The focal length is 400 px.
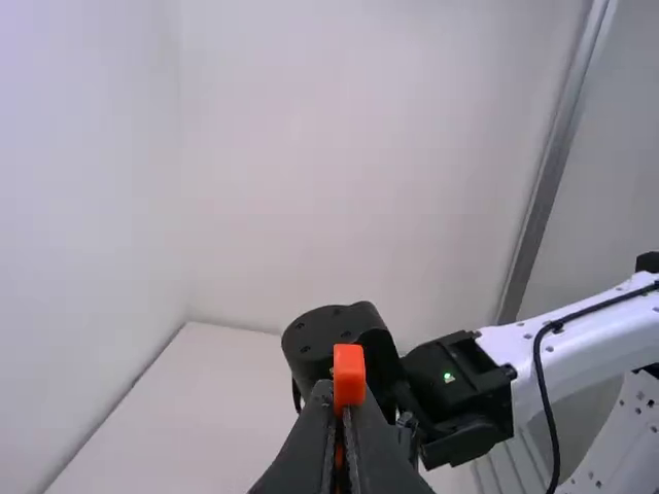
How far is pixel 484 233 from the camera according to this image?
35.49 inches

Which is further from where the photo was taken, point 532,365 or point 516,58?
point 516,58

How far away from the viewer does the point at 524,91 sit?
0.789m

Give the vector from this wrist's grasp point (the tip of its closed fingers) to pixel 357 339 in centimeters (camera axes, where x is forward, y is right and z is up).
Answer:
(16.4, 1.2, -2.2)

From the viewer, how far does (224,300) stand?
1.034 metres

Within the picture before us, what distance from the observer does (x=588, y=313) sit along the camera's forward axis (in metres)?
0.331

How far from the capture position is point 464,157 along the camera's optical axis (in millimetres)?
849

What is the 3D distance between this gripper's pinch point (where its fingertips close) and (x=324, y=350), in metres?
0.164

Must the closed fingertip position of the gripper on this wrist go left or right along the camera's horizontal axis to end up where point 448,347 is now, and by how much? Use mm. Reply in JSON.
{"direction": "right", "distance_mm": 89}

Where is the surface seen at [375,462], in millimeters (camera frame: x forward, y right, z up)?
(58, 5, -31)

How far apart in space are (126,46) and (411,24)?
51.7cm

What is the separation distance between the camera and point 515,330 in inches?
13.02

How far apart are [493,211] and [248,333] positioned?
0.664 metres

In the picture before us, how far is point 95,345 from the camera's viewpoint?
68.6 cm

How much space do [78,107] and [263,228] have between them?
1.474ft

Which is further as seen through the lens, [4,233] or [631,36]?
[631,36]

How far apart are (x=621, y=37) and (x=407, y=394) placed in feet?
2.564

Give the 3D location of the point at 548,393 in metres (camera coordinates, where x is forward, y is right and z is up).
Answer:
(0.310, 0.163, -0.111)

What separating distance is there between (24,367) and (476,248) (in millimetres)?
846

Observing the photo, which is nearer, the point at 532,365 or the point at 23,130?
the point at 532,365

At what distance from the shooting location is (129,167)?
724mm

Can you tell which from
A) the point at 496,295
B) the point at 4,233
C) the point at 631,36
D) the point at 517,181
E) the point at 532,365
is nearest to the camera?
the point at 532,365

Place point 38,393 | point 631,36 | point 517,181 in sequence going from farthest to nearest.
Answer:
point 517,181 → point 631,36 → point 38,393

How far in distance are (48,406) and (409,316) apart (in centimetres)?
72.8

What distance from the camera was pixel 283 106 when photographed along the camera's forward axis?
2.792ft

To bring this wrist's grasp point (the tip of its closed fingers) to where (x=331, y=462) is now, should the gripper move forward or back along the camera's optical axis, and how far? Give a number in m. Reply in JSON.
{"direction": "back", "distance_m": 0.034}

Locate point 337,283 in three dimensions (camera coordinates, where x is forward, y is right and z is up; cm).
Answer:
(98.2, -0.3, -7.9)
